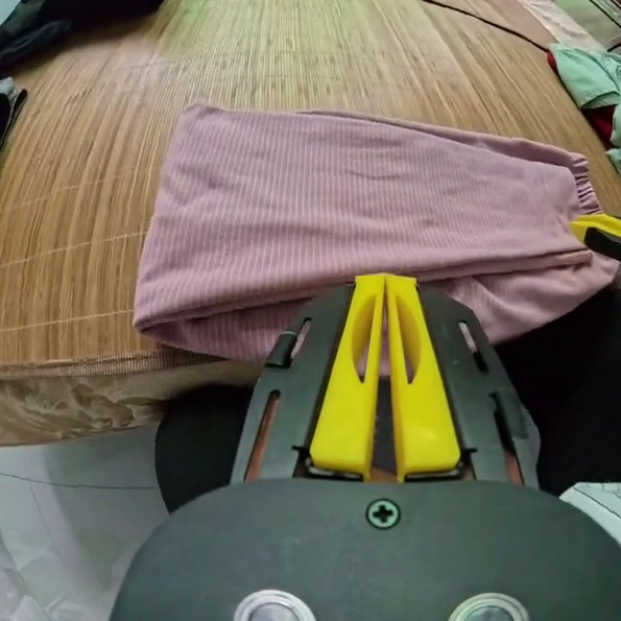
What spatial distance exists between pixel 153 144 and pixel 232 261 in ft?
0.66

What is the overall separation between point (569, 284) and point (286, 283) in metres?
0.34

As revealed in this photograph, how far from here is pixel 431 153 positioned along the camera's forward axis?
285 mm

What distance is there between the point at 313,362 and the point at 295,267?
0.15 meters

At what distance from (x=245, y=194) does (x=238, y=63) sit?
26.3 cm

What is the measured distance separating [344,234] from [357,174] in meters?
0.08

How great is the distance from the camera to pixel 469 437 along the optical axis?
0.200ft

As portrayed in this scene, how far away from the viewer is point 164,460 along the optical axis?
0.24 metres

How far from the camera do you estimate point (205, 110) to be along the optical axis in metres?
0.27

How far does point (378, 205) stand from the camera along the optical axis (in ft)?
0.87

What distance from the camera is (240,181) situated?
24.8 cm

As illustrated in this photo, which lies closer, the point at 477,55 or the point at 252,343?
the point at 252,343

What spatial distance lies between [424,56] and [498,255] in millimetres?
424

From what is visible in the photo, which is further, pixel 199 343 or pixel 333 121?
pixel 333 121

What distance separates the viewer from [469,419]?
0.212 feet

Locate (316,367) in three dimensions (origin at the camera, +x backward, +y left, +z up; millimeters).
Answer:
(-85, -2, -16)

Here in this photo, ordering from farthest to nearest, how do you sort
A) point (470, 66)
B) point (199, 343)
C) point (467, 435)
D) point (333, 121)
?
point (470, 66) → point (333, 121) → point (199, 343) → point (467, 435)

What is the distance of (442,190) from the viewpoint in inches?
11.03

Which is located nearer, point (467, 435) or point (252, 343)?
point (467, 435)

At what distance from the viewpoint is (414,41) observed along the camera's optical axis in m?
0.39

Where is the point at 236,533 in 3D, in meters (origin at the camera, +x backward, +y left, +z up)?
(-0.049, 0.017, -0.043)

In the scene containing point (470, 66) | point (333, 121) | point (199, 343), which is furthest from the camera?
point (470, 66)

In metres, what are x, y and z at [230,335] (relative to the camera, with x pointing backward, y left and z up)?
(-0.230, 0.063, -0.020)
